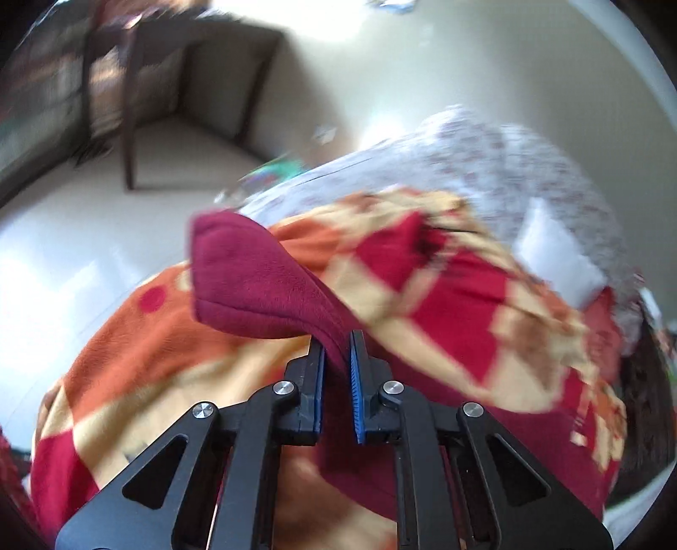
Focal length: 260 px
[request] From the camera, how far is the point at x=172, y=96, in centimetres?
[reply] Looks like 131.7 cm.
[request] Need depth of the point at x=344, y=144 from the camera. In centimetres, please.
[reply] Estimated at 119.0 cm.
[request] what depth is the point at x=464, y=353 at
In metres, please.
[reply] About 0.236 m.
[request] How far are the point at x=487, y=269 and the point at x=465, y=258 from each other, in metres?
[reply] I'd say 0.042 m.
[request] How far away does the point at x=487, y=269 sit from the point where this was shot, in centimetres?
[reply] Somewhere near 36.1 cm.
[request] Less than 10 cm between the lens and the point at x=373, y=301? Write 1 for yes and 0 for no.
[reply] 0
